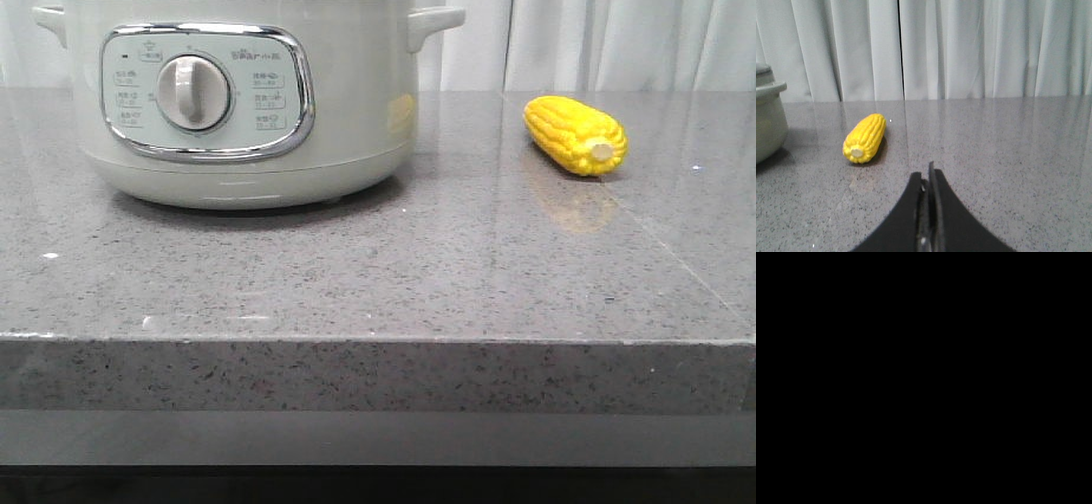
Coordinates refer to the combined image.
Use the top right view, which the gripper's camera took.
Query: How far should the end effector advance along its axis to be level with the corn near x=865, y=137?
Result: The corn near x=865, y=137: 25 centimeters.
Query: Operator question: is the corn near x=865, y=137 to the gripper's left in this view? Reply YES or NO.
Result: YES
